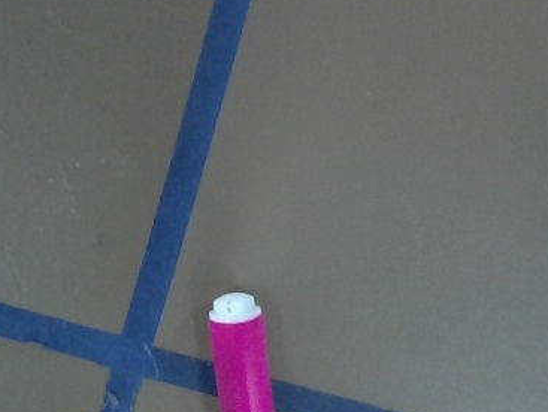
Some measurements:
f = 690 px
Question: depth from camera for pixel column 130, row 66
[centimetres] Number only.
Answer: 19.6

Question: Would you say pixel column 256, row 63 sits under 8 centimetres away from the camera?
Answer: no

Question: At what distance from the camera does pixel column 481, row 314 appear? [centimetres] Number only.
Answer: 21.6

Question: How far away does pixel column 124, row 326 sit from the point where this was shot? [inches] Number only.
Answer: 7.9

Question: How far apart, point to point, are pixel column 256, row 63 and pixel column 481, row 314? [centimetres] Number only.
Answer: 10.1

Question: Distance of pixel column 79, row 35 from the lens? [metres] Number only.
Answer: 0.194

